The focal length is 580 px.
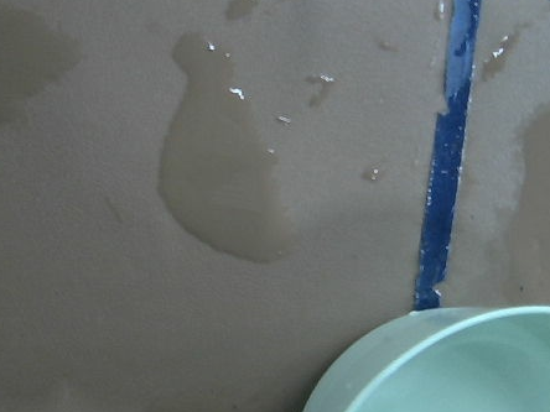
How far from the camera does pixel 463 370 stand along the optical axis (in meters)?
0.18

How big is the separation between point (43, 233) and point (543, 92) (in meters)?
0.16

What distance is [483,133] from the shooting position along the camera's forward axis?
0.19m

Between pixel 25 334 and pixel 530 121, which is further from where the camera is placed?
pixel 530 121

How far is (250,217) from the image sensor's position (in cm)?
17.2

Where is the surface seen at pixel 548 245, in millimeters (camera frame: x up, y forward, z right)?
(-13, 195, 91)

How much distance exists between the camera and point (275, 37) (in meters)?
0.17

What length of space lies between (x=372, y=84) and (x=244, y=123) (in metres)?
0.04

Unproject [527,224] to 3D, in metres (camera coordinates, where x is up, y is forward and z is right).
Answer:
(-0.006, 0.192, 0.083)

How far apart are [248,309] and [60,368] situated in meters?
0.06

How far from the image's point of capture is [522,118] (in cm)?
18.9

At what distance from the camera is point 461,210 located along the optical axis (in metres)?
0.19

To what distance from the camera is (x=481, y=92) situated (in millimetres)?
185

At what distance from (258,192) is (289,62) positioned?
0.129 feet

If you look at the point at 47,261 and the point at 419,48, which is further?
the point at 419,48

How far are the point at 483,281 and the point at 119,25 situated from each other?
138mm

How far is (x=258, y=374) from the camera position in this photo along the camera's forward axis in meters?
0.17

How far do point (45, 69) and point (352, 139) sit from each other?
0.295ft

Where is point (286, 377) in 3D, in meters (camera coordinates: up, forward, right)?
(-0.053, 0.178, 0.004)

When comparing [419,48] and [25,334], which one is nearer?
[25,334]

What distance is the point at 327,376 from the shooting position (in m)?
0.17
